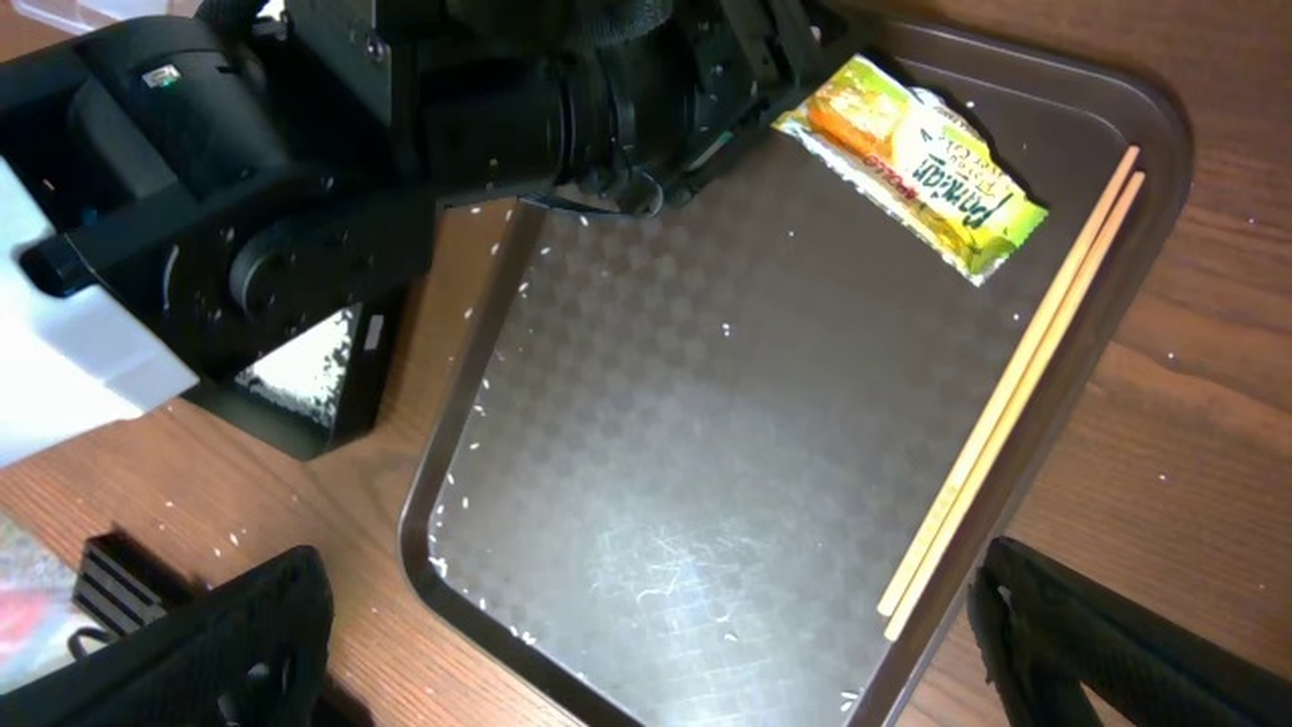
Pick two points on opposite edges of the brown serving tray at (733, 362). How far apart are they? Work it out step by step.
Actual size ≈ 30.7 cm
Edge pixels: (519, 212), (1023, 489)
Apparent size = √((1023 − 519)² + (489 − 212)²) = 575 px
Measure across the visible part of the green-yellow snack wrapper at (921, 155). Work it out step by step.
Actual size ≈ 5.3 cm
Edge pixels: (881, 207), (954, 114)
Apparent size = √((954 − 881)² + (207 − 114)²) = 118 px
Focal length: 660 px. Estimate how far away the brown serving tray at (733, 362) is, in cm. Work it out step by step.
Distance = focal length × actual size ÷ apparent size = 660 × 30.7 ÷ 575 = 35.2 cm
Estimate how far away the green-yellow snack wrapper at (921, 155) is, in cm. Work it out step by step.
Distance = focal length × actual size ÷ apparent size = 660 × 5.3 ÷ 118 = 29.6 cm
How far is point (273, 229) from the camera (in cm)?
16.0
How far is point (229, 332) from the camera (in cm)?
16.6
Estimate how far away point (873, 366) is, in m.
0.33
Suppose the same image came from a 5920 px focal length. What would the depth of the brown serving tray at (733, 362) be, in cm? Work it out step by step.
Distance = focal length × actual size ÷ apparent size = 5920 × 30.7 ÷ 575 = 316.1 cm
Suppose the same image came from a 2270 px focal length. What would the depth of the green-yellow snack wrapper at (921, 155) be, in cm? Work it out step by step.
Distance = focal length × actual size ÷ apparent size = 2270 × 5.3 ÷ 118 = 102.0 cm
